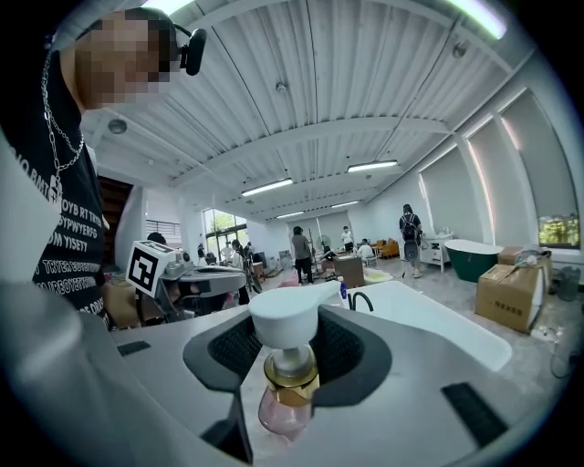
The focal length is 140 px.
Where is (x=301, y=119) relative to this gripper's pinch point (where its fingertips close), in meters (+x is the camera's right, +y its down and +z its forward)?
(0.159, -1.673, 1.445)

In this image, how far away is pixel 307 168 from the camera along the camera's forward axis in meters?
2.93

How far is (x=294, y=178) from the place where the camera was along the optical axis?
3.33 m

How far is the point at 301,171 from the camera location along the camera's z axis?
118.82 inches

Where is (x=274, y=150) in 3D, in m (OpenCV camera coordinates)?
(-0.284, -1.490, 2.135)

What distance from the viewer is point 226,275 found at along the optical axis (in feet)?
0.60

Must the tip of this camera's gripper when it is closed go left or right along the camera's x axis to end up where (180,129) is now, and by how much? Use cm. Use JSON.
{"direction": "left", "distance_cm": 140.0}

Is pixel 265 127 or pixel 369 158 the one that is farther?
pixel 369 158

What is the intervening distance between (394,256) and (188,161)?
6.68 metres

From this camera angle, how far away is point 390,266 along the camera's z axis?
360.7cm

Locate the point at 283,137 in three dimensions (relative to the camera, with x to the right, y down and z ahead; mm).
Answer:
(-105, -1433, 1732)

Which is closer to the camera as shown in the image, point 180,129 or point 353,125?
point 180,129

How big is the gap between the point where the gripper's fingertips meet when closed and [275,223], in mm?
5657

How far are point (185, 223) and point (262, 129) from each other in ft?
7.32

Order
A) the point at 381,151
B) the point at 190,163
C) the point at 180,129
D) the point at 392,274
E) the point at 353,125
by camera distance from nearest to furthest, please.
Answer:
the point at 180,129
the point at 353,125
the point at 190,163
the point at 381,151
the point at 392,274

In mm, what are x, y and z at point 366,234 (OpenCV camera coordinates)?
(3300, -43, 5510)

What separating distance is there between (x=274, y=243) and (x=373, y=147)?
4682 mm

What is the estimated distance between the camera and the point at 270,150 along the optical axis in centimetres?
214.3

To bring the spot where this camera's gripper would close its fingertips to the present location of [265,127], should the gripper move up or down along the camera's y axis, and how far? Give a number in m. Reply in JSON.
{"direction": "up", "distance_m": 1.581}

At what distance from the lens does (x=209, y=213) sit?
6238mm

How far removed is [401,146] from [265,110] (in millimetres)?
2942

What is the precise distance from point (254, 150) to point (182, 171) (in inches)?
57.20

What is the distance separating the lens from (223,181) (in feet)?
8.59

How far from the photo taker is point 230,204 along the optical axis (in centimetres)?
413.2

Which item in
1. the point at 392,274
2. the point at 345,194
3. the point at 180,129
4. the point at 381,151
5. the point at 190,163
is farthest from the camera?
the point at 345,194

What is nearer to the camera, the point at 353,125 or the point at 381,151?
the point at 353,125

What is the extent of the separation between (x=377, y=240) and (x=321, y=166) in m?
4.43
